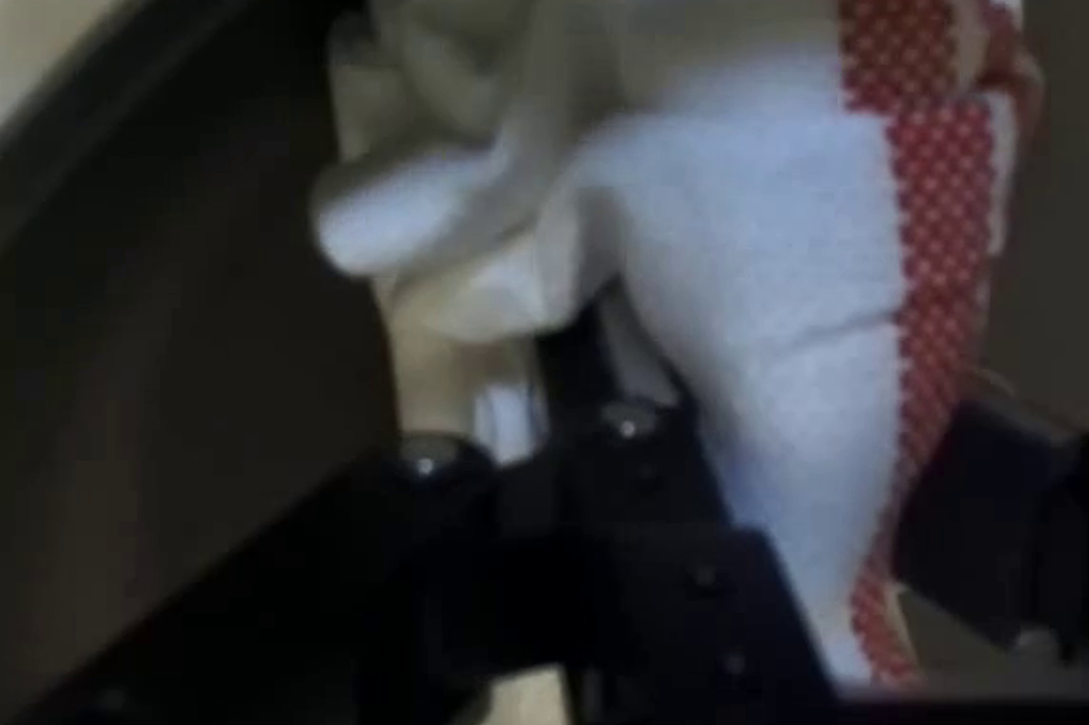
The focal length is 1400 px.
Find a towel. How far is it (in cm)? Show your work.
Pixel: (692, 84)
Endpoints: (343, 155), (987, 297)
Size in pixels = sqrt((987 - 343)^2 + (297 - 155)^2) = 659 px
Actual size: about 6.7 cm
Distance from the camera = focal length * actual size / size in pixels = 1400 * 6.7 / 659 = 14.2 cm
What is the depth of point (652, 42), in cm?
13.3
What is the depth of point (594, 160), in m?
0.13
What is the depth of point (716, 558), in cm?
10.1
